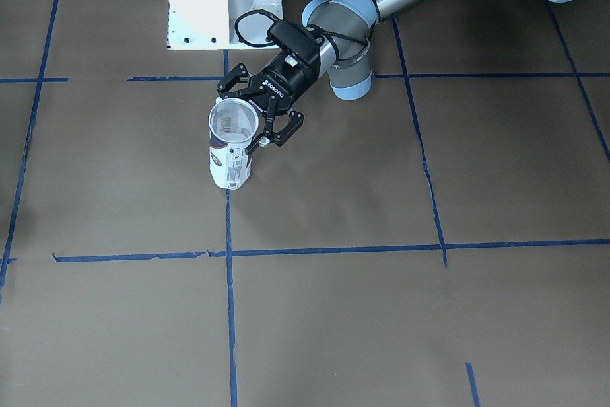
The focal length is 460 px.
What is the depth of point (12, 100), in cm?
95.3
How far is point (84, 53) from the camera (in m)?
1.008
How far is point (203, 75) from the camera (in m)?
0.996
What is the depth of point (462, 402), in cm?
74.5
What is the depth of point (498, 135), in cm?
96.7
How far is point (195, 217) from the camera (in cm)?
85.7
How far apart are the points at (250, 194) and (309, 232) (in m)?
0.135
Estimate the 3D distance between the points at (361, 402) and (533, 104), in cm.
74.8
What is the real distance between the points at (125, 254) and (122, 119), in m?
0.293
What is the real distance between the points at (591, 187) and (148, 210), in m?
0.884
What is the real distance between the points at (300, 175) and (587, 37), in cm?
79.7
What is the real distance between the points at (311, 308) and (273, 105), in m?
0.357
